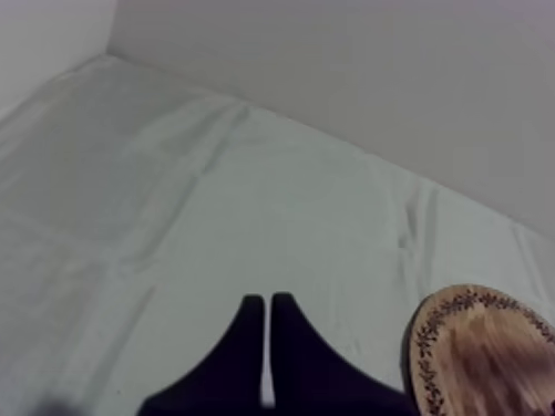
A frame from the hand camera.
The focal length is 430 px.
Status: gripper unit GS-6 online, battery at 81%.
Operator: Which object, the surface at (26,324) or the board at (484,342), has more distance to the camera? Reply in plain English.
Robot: Comparing the surface at (26,324) with the board at (484,342), the object at greater depth is the board at (484,342).
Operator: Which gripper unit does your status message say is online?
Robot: The gripper unit online is GS-6.
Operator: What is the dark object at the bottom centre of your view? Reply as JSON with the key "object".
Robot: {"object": "gripper fingers"}
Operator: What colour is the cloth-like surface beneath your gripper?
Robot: Pale greyish white
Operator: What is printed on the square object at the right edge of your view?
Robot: The object at the right edge is rounded, not square, and it has a dark leafy pattern around its rim.
